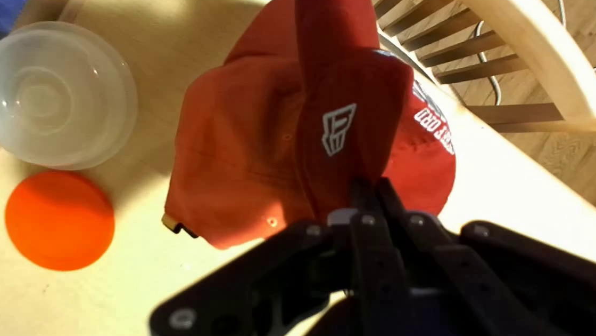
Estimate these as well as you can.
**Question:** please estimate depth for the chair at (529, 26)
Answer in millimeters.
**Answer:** 453

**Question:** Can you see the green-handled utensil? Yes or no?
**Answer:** No

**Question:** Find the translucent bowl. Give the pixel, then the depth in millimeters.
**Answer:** (56, 95), 501 mm

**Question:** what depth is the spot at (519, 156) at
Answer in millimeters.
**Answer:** 592

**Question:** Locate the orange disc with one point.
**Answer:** (59, 220)

